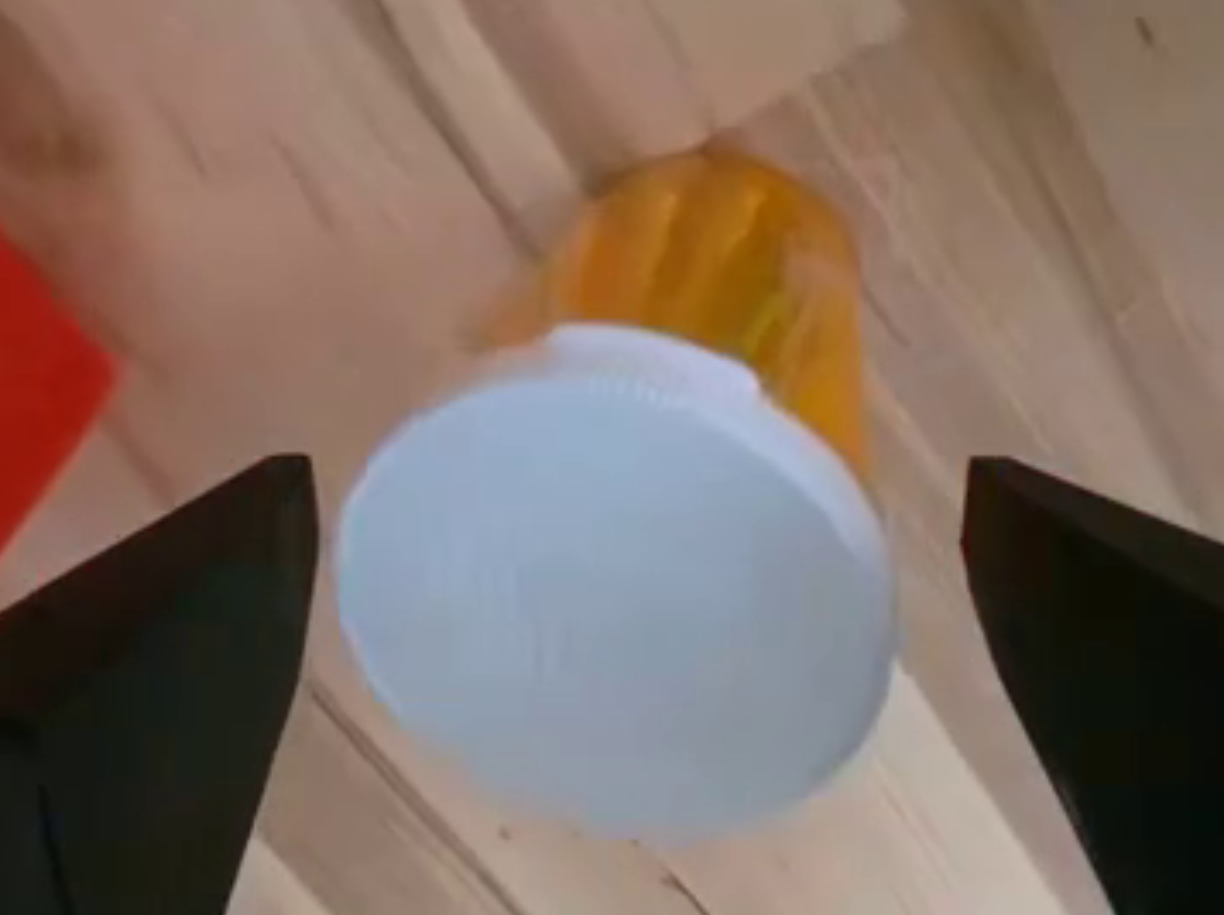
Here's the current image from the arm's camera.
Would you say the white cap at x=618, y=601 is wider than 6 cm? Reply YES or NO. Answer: NO.
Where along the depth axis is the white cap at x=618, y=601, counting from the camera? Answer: 8.5 cm.
